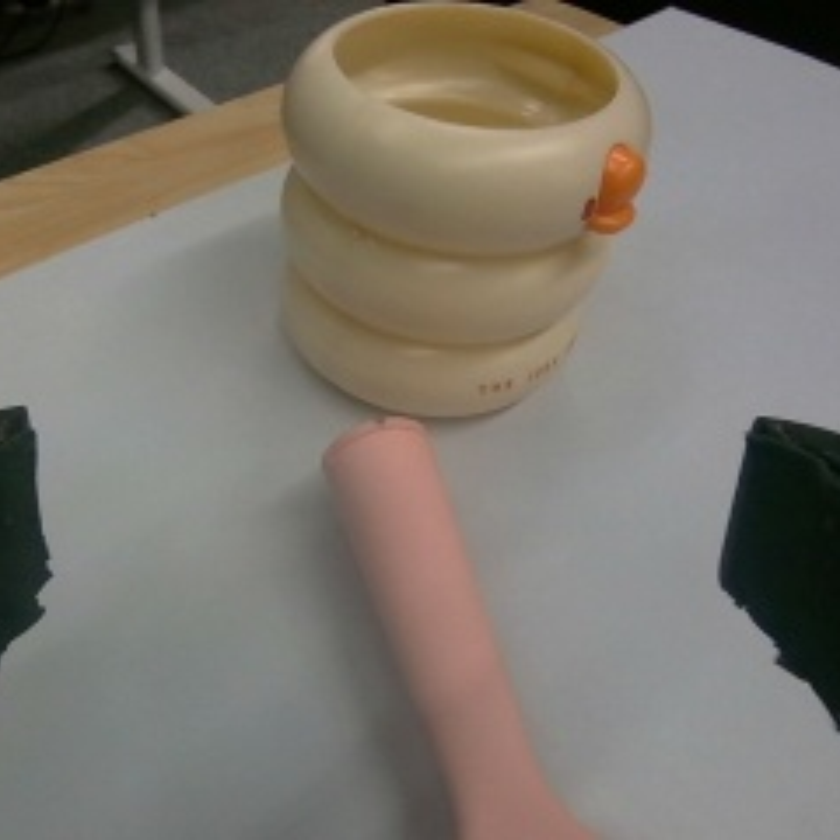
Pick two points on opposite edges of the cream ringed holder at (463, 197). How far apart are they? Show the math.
Actual span ≈ 9.8 cm
Edges: (281, 211), (635, 211)
Span in pixels = 635 − 281 = 354 px
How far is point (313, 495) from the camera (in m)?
0.230
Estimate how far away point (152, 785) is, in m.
0.174
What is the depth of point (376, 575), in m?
0.183
